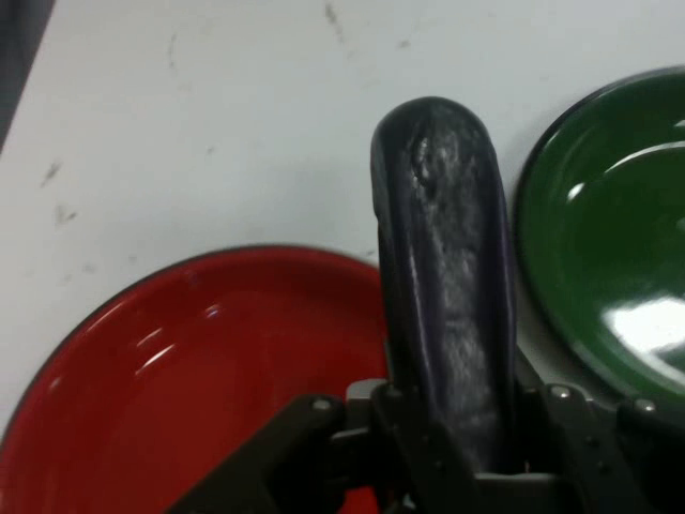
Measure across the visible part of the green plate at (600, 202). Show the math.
Physical size ~ 15.2 cm
Opposite edges: (600, 91), (600, 375)
Apparent size = 375 - 91 = 284 px
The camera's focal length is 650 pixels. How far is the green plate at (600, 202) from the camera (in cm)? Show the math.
Distance = focal length * physical size / apparent size = 650 * 15.2 / 284 = 34.8 cm
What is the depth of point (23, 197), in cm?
40.6
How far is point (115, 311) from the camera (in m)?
0.326
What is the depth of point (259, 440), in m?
0.119
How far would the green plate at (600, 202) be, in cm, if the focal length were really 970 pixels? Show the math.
Distance = focal length * physical size / apparent size = 970 * 15.2 / 284 = 51.9 cm
